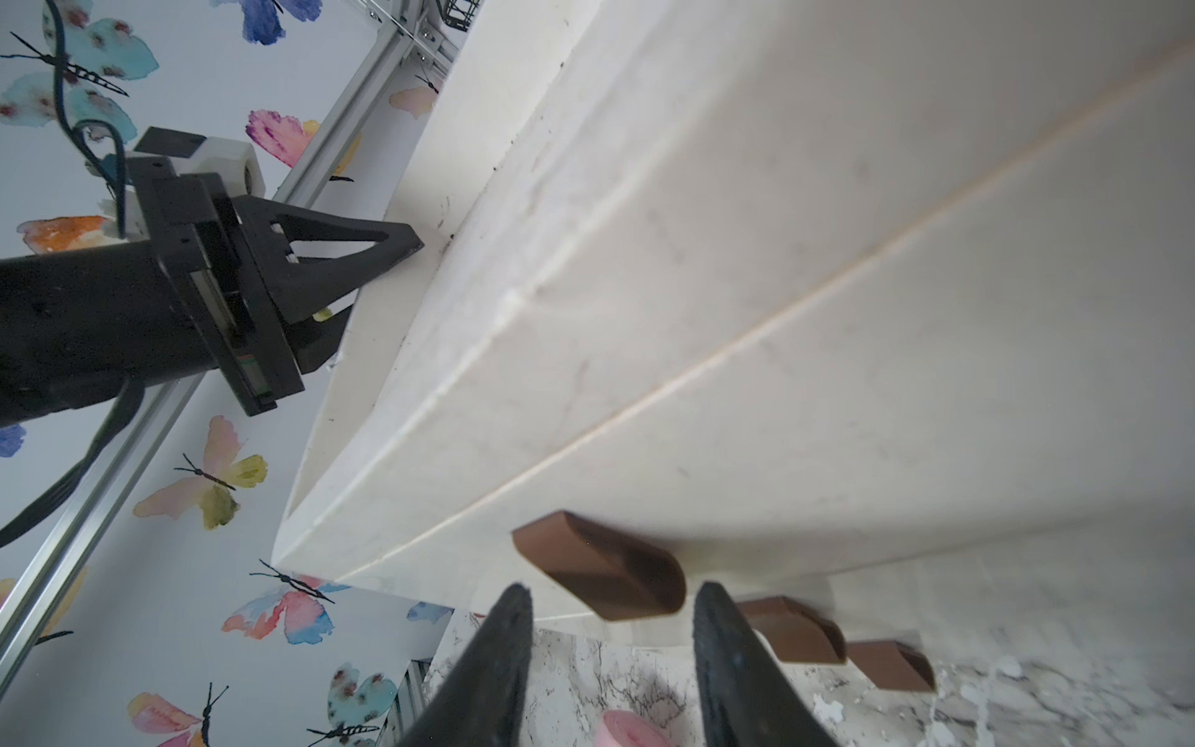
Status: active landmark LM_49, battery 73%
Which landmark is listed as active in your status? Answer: LM_49
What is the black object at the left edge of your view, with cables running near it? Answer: It is a robot arm with a black gripper.
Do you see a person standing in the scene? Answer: No, there is no person in view.
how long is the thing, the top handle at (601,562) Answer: 4.0 cm
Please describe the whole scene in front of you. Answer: A white drawer unit with brown handles fills much of the tilted view, above a marble-patterned surface. Two dark gripper fingers reach in from the bottom, and another black robot arm is at the left. Behind it are a metal frame and a white backdrop decorated with colourful butterflies.
